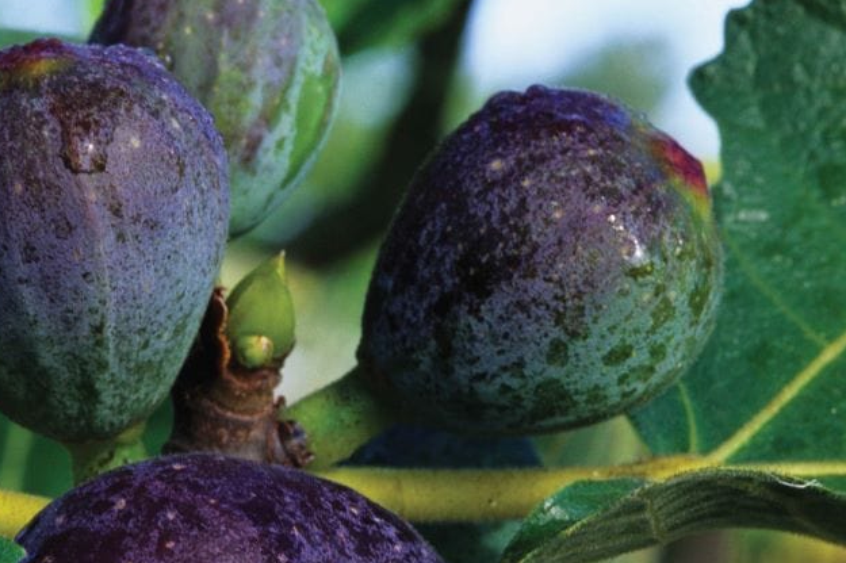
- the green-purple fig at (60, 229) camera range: 10.1 inches.
